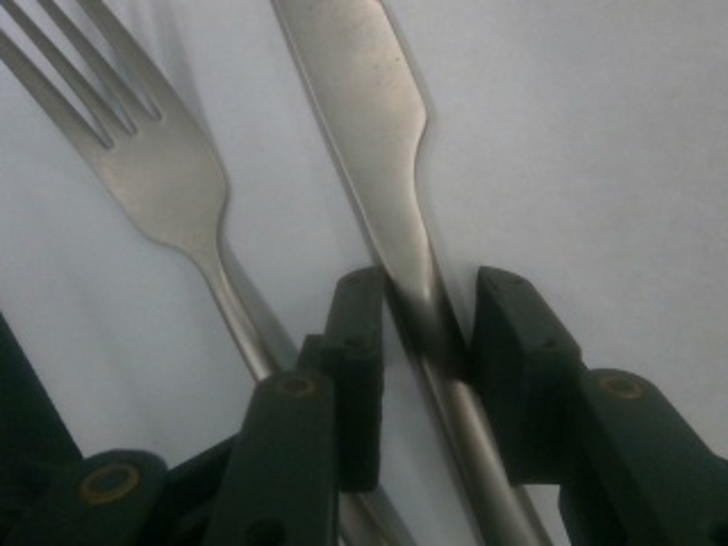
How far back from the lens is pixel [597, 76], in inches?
4.1in
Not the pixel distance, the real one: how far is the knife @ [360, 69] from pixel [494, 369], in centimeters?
6.7cm
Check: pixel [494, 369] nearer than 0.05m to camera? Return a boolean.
false
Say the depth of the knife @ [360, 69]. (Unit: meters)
0.105m
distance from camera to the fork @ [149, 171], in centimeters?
10.9cm
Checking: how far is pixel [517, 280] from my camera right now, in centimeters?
9.2cm
